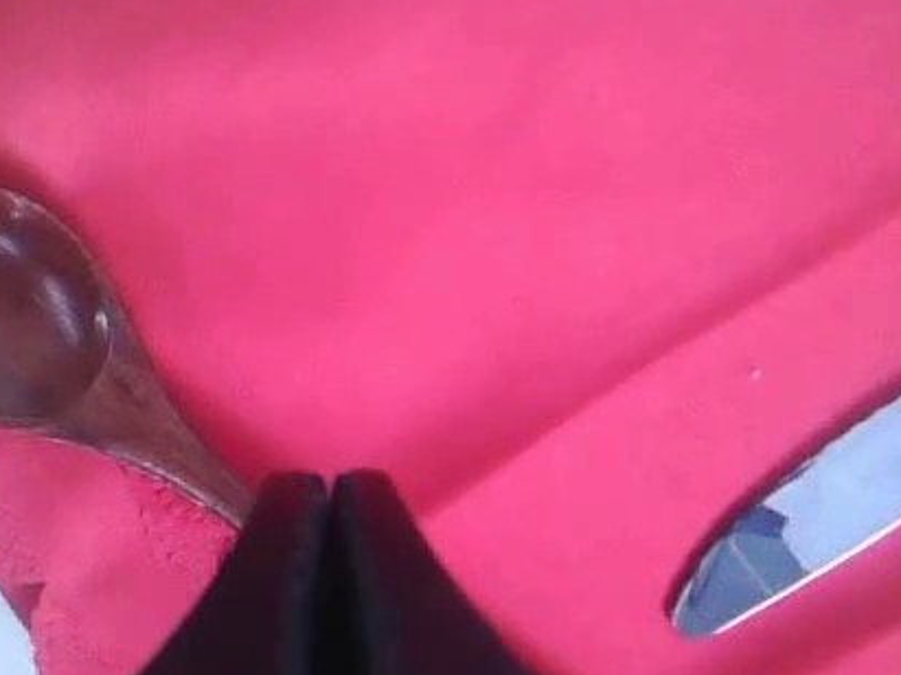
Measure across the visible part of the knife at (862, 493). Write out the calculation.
Physical size ≈ 1.8 cm
Edges: (829, 443), (889, 534)
Apparent size = √((889 − 829)² + (534 − 443)²) = 109 px
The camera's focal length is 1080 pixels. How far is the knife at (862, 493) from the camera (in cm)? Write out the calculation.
Distance from the camera = focal length × physical size / apparent size = 1080 × 1.8 / 109 = 17.8 cm
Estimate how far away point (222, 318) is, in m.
0.203
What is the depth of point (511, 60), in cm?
19.4
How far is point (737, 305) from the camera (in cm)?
18.8
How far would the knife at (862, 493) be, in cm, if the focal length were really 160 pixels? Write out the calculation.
Distance from the camera = focal length × physical size / apparent size = 160 × 1.8 / 109 = 2.6 cm
